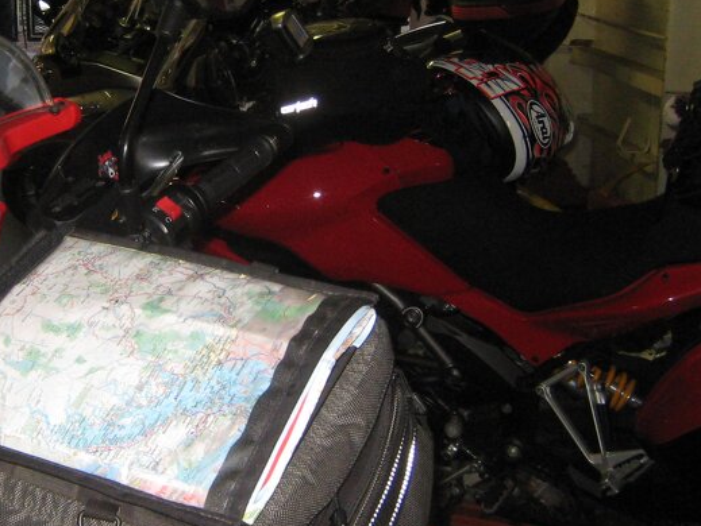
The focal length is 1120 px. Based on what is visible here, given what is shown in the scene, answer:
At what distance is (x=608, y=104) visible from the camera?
6802mm

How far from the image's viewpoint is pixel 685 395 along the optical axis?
227 cm

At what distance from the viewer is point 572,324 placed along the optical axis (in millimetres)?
2578

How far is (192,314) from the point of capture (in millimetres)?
1166

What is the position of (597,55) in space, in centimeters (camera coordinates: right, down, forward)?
(147, -125, 692)

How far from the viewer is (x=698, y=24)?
5.02 meters

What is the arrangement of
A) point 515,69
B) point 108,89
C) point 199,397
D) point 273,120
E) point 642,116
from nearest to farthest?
1. point 199,397
2. point 273,120
3. point 515,69
4. point 108,89
5. point 642,116

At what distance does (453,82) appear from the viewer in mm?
3088

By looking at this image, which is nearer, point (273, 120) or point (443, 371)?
point (273, 120)

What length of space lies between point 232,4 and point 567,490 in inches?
57.7

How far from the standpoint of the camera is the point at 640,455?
96.1 inches

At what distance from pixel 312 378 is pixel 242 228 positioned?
147 cm

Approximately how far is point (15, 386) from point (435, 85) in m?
2.12

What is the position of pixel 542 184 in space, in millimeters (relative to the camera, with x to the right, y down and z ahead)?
(956, -400, 5793)

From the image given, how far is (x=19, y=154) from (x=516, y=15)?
9.96 feet

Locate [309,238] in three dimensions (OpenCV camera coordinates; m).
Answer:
(-0.09, -0.06, 2.52)

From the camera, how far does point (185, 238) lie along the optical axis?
1.51 meters

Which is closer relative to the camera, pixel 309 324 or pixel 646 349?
pixel 309 324

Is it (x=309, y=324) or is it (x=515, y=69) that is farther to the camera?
(x=515, y=69)

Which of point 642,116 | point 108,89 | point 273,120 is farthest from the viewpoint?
point 642,116

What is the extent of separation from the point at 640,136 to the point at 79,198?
197 inches

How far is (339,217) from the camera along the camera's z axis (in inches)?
98.8

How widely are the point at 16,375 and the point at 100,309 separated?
0.39ft
